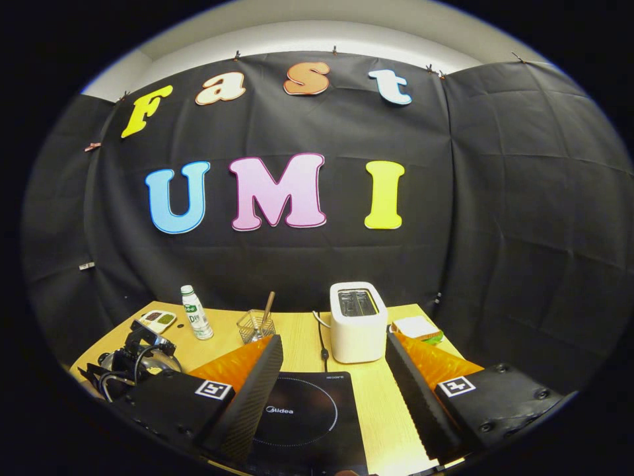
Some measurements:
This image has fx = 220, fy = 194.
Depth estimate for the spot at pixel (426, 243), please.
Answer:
around 859 millimetres
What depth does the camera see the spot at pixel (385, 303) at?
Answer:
around 896 millimetres
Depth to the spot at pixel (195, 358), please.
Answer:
around 442 millimetres
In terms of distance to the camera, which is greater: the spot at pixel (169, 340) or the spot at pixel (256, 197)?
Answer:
the spot at pixel (256, 197)
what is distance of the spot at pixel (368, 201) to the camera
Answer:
around 825 millimetres
